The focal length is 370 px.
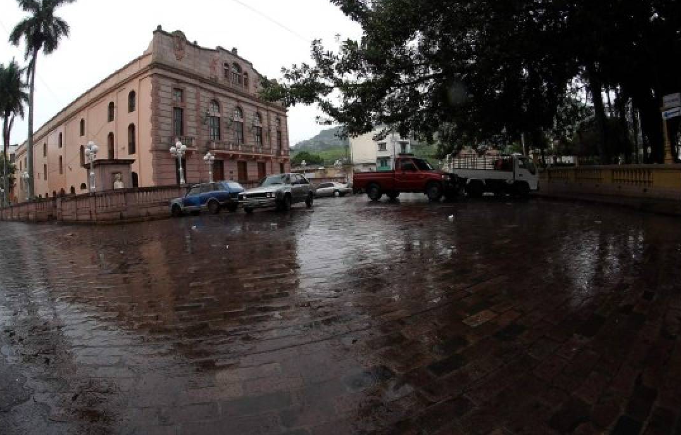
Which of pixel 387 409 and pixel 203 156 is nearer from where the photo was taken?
pixel 387 409

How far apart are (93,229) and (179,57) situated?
1994 centimetres

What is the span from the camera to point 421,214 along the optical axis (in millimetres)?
11923

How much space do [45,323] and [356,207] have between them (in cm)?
1310

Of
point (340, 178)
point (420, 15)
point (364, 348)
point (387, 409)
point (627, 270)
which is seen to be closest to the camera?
point (387, 409)

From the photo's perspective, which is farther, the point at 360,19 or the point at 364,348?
the point at 360,19

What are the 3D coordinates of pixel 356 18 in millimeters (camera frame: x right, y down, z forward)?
(574, -7301, 13544)

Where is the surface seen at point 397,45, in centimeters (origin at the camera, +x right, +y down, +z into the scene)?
(197, -601, 1299)

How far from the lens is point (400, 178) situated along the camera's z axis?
1802 cm

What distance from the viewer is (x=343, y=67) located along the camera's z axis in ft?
45.8

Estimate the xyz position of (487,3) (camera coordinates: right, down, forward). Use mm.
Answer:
(4300, -6307, 11025)

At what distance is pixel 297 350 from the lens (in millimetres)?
2801

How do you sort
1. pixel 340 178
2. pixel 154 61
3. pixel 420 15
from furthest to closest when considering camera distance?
pixel 340 178 → pixel 154 61 → pixel 420 15

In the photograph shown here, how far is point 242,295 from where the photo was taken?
13.9 ft

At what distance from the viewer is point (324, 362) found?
2622 mm

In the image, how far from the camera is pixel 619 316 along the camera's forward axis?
3315 mm

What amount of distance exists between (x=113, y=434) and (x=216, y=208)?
675 inches

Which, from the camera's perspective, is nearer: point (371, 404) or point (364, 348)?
point (371, 404)

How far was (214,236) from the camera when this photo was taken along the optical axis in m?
9.64

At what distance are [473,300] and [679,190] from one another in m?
12.3

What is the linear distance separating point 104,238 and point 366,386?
11.5 metres

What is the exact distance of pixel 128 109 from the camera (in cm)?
2856

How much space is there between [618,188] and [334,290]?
51.6 ft
